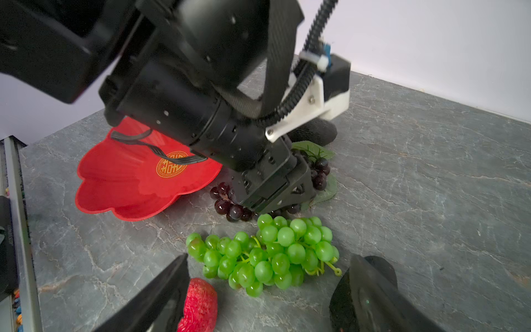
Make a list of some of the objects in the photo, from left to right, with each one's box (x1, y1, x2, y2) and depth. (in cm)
1. red plastic plate: [75, 117, 222, 221], 32.6 cm
2. red fruit: [177, 278, 217, 332], 17.2 cm
3. green grape bunch: [186, 214, 342, 297], 19.4 cm

